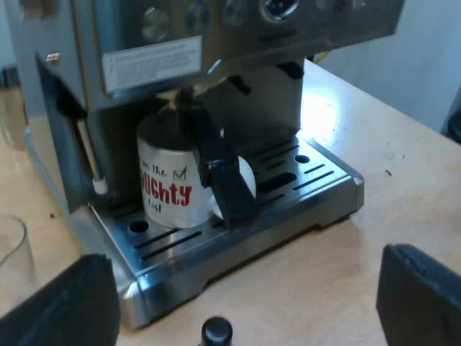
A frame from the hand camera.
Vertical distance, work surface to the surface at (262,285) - 0 millimetres
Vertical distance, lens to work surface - 370 millimetres
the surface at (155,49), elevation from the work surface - 254 millimetres
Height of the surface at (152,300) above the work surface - 37 millimetres
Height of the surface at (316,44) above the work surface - 233 millimetres
